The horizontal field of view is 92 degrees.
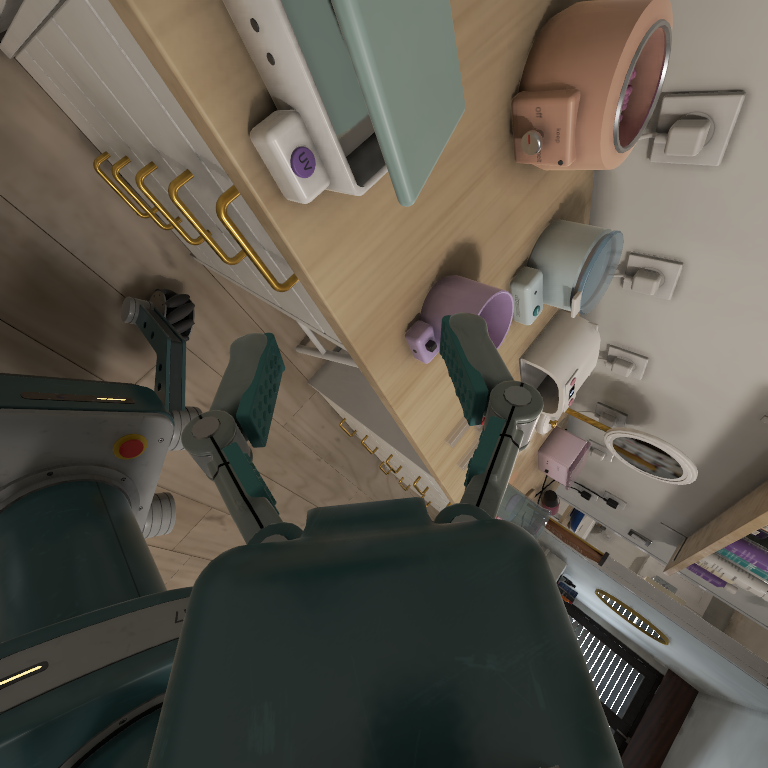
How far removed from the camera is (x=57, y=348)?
2.794 feet

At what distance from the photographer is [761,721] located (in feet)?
8.192

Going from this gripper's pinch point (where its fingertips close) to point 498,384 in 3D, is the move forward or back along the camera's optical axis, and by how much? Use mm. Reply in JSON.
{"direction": "back", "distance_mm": 24}

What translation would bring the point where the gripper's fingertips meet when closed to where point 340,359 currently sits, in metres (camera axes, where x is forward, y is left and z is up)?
(1.028, 0.128, 0.066)

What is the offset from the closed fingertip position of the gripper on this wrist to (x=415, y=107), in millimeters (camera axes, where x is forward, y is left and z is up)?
(94, -26, 149)

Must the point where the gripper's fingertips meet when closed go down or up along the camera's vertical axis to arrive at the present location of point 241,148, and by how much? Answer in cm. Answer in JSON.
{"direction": "up", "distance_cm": 14.4}

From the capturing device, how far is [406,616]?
50 mm

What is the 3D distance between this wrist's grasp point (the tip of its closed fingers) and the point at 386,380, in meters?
0.342

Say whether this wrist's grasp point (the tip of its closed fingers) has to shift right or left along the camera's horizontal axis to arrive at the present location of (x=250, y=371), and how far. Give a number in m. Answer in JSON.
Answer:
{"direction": "left", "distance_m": 0.030}

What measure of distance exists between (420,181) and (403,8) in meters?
0.079

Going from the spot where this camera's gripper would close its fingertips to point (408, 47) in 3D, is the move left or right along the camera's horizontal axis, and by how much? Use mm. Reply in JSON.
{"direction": "right", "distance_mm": 20}

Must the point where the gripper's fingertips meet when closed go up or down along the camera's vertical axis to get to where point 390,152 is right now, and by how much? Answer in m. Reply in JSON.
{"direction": "up", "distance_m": 0.119}

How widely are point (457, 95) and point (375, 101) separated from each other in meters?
0.110

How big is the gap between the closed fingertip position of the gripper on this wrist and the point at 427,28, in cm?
21.6

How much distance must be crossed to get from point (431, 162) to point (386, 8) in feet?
0.260

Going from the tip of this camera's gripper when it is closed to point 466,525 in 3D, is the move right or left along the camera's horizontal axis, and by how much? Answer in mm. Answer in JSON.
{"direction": "right", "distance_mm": 21}

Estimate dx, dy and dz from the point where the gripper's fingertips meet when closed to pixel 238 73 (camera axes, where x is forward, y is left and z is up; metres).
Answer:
(0.105, 0.081, 0.178)

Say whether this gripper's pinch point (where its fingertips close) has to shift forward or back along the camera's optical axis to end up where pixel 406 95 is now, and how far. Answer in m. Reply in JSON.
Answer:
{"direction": "forward", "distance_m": 0.084}

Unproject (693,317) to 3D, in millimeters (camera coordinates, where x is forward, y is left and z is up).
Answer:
(686, -574, 123)

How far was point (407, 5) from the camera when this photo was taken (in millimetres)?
191
